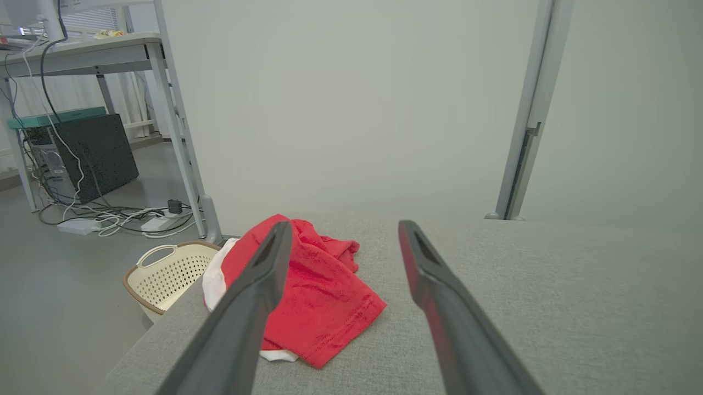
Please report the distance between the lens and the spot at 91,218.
About 137.0 centimeters.
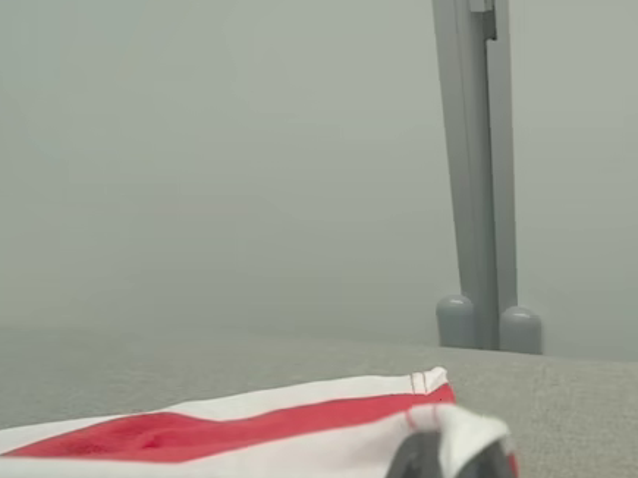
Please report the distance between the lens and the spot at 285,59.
About 68.5 centimeters.
